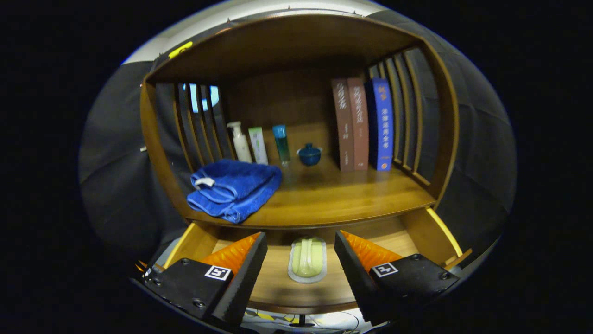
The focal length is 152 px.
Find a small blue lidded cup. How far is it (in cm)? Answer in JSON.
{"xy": [309, 155], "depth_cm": 41.1}
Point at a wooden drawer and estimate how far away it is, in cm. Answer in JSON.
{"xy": [417, 231], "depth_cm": 22.4}
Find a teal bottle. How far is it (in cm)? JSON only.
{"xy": [281, 144], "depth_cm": 43.8}
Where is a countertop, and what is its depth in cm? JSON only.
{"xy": [342, 200], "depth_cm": 27.7}
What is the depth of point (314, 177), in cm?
38.1
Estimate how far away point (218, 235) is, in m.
0.33
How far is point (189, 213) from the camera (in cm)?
27.0
